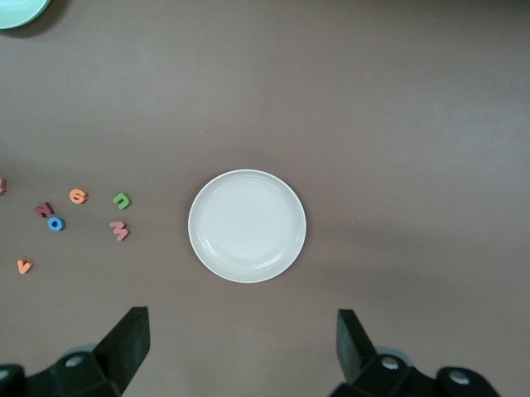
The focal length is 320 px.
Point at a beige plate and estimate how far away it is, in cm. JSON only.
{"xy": [247, 226], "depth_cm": 56.3}
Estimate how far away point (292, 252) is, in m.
0.556
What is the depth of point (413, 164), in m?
0.541
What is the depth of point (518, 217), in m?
0.554
